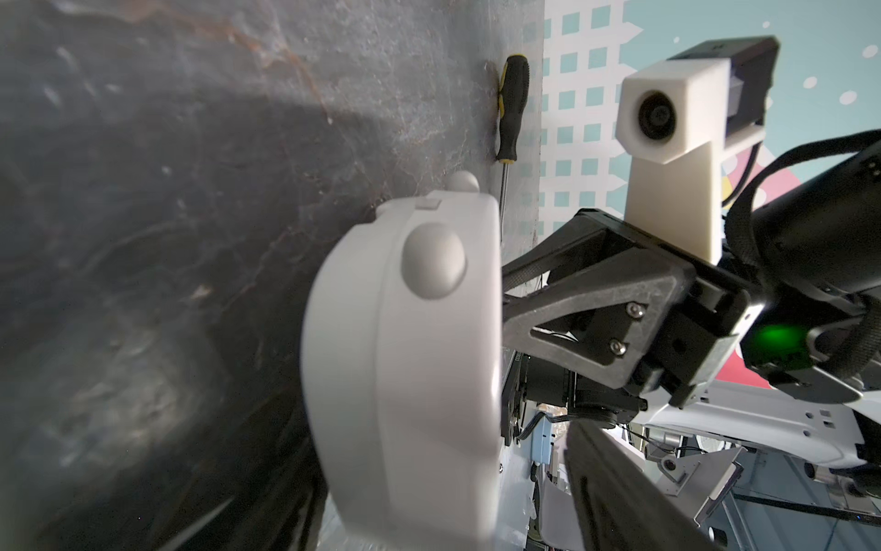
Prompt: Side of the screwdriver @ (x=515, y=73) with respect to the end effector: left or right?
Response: Right

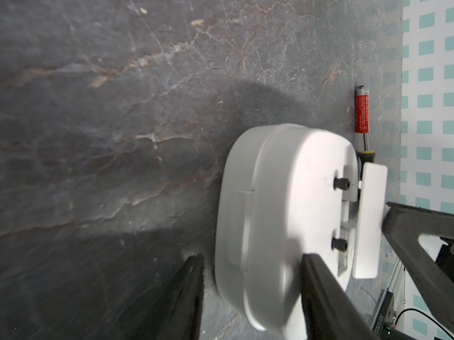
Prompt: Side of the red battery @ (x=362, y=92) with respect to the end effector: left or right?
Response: Right

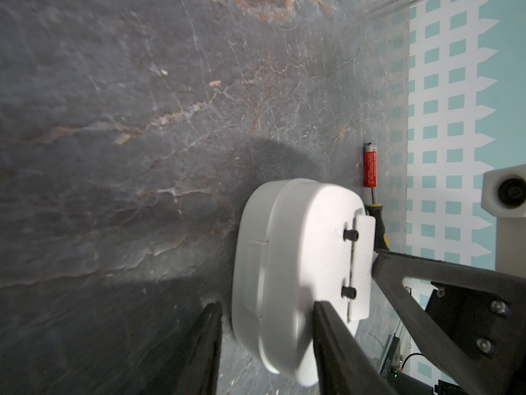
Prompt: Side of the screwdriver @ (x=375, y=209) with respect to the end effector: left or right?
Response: Right

